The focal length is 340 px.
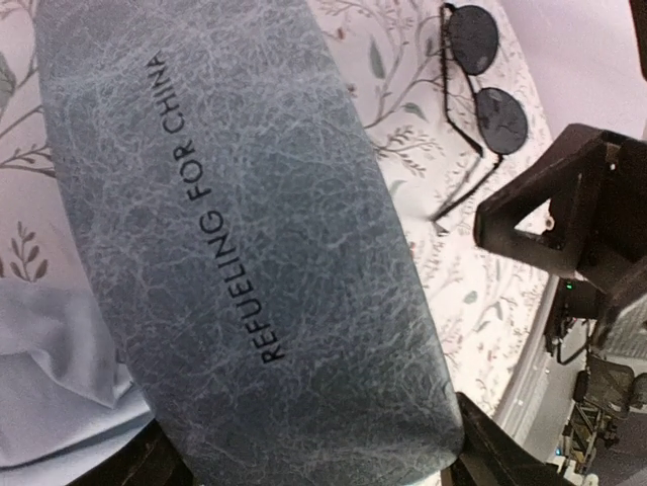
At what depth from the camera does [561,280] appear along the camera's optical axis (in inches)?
18.01

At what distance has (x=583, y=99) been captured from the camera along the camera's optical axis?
434 mm

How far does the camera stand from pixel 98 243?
0.199 feet

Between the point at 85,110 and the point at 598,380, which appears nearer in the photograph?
the point at 85,110

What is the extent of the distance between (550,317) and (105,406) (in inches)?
20.65

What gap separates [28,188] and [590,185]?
219 millimetres

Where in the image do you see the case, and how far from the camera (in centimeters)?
(253, 233), 6.4 centimeters

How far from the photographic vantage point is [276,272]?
6.5cm

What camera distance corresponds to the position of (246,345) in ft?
0.213

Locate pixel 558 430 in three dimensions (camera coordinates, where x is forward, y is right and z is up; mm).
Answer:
(577, 549, -443)

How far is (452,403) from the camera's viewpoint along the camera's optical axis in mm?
70

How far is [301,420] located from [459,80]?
0.295 metres

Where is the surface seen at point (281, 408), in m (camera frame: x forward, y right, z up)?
(0.066, -0.008, -0.036)

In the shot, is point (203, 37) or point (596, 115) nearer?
point (203, 37)

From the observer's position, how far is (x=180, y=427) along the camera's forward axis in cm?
6.4

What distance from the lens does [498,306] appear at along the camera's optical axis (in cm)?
29.8

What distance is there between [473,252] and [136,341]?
259 millimetres
